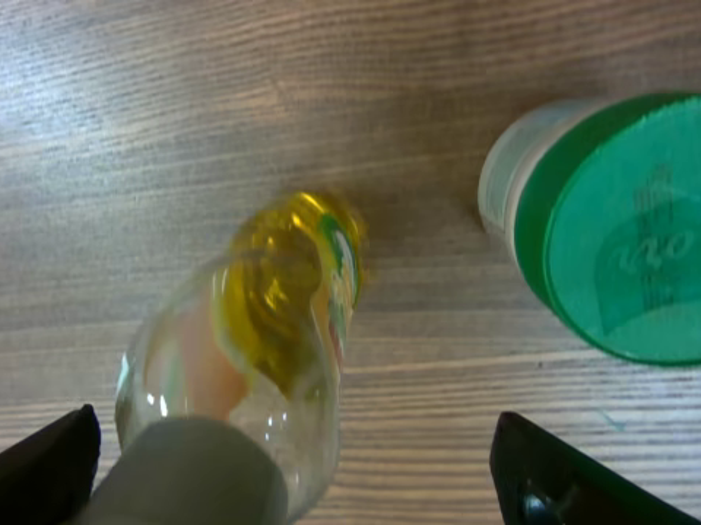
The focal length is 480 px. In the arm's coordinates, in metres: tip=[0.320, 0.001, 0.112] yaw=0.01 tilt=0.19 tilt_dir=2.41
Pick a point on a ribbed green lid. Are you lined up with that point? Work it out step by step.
Ribbed green lid: at (641, 226)
Going straight down, the gripper lands at: (335, 258)
Error right in the picture ≈ 0.076 m
Error up in the picture ≈ 0.037 m
Picture right, in the arm's axes = (cos(yaw), sin(yaw)) = (cos(0.01), sin(0.01)) = (1.000, 0.010)
Picture up, in the arm's axes = (-sin(yaw), cos(yaw)) = (-0.010, 1.000)
Move = error right × picture right + error up × picture up = 0.076 × (1.000, 0.010) + 0.037 × (-0.010, 1.000) = (0.076, 0.038) m
Target = tip + move = (0.320, 0.001) + (0.076, 0.038) = (0.396, 0.039) m
Distance to move = √(0.076² + 0.038²) = 0.085 m
Lined up (within 0.02 m)? 0.085 ≥ 0.02, so no
